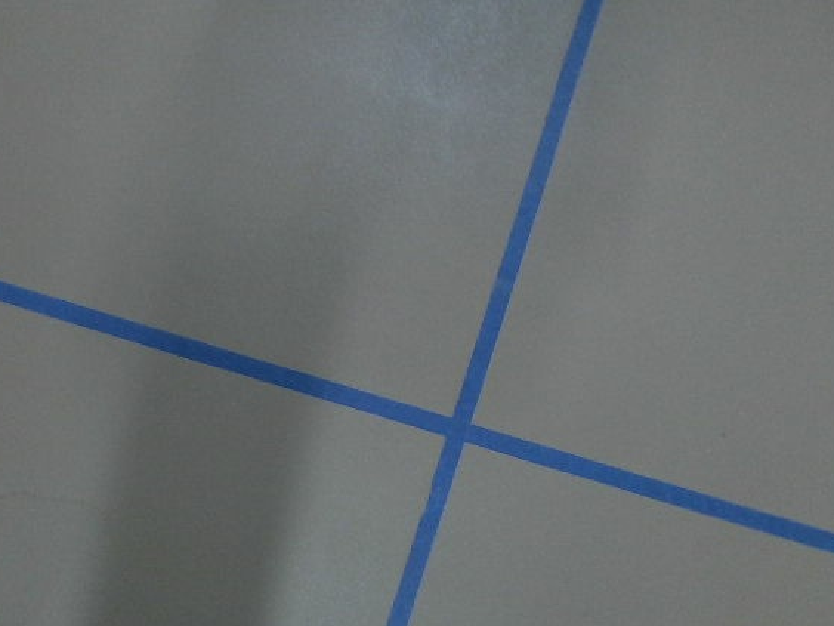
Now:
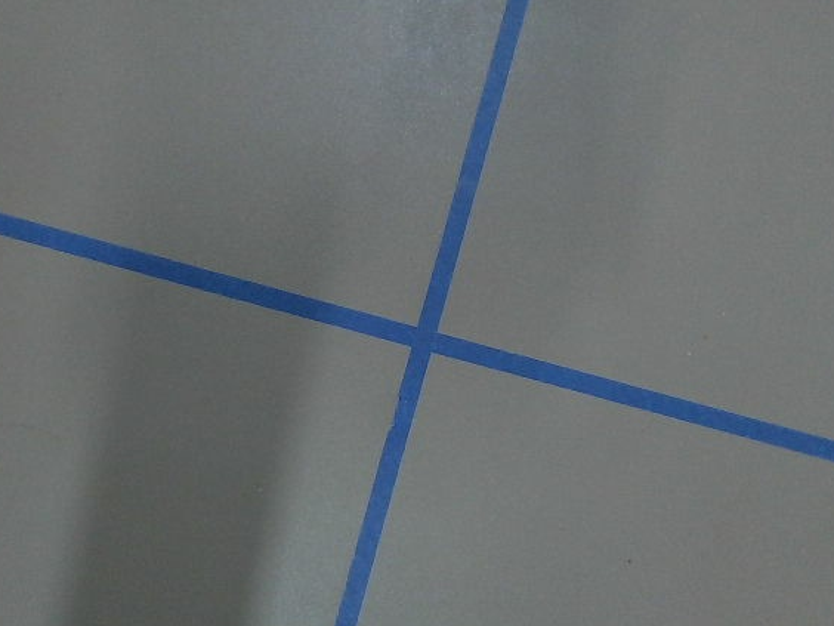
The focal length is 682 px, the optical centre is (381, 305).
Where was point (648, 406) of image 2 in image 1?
[668, 499]
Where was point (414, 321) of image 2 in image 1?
[450, 413]
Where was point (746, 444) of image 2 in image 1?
[759, 538]
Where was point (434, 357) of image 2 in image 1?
[467, 447]
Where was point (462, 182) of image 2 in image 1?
[498, 282]
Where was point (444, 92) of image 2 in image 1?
[484, 197]
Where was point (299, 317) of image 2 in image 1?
[341, 405]
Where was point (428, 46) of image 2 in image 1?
[470, 154]
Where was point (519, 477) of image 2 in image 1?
[544, 563]
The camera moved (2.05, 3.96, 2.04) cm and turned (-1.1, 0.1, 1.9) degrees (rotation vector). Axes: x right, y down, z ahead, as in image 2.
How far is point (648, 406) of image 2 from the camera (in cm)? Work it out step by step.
Match in image 1: (668, 499)
Lens distortion: small
Corrected for the turn = (668, 499) rotated by (1.1, -0.1, -1.9) degrees = (671, 475)
Disparity in y = 475 - 406 = 69 px
Pixels from centre = 475 - 305 = 170 px
Depth = (focal length · move down - pixels from centre · move ahead) / disparity = (682 · 3.96 - 170 · 2.04) / 69 = (2700.72 - 346.8) / 69 = 2353.92 / 69 = 34.1 cm
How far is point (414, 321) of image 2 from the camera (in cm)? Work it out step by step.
Match in image 1: (450, 413)
Lens distortion: small
Corrected for the turn = (450, 413) rotated by (1.1, -0.1, -1.9) degrees = (452, 397)
Disparity in y = 397 - 321 = 76 px
Pixels from centre = 397 - 305 = 92 px
Depth = (focal length · move down - pixels from centre · move ahead) / disparity = (682 · 3.96 - 92 · 2.04) / 76 = (2700.72 - 187.68) / 76 = 2513.04 / 76 = 33.1 cm
